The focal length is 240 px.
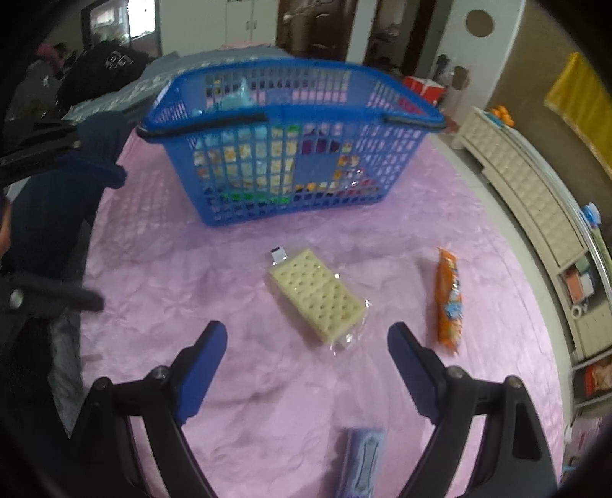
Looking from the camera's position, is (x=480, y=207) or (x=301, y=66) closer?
(x=301, y=66)

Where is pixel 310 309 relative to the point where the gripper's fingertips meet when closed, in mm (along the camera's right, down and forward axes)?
(2, 1, 48)

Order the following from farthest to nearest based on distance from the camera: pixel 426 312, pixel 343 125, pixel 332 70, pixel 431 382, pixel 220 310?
1. pixel 332 70
2. pixel 426 312
3. pixel 220 310
4. pixel 343 125
5. pixel 431 382

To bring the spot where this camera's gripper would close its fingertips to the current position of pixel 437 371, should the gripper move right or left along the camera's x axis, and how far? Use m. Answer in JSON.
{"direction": "right", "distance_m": 0.047}

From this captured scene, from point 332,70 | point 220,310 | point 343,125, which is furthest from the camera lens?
point 332,70

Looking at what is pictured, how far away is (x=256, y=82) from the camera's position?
21.9cm

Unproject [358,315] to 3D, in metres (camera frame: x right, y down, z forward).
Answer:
(0.040, 0.042, 0.174)

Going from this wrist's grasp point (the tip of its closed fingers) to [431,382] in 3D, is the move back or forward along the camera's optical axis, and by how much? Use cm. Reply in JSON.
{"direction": "back", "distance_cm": 6.4}

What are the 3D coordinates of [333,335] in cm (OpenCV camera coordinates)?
(2.0, 5.5, 16.7)

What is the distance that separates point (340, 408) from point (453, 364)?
0.12m

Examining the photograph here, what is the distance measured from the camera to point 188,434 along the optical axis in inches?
5.03

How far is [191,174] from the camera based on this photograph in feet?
0.49

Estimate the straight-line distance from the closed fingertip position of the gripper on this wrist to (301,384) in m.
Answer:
0.07

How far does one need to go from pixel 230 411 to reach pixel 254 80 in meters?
0.34

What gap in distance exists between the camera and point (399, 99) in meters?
0.21

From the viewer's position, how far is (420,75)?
7.411 ft

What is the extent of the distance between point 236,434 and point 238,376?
0.05 meters

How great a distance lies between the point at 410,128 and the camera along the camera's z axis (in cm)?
14.1

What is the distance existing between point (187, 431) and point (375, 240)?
0.25 m

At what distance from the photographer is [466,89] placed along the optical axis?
1.19 m

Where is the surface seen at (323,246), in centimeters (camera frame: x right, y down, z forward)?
(1.6, -1.4, 22.8)

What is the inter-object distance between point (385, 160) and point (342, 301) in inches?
5.10

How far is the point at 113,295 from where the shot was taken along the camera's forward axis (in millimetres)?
174

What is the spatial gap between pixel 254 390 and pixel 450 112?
2.31m

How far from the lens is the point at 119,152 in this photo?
0.922ft

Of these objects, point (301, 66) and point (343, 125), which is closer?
point (343, 125)

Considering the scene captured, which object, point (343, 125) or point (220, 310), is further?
point (220, 310)
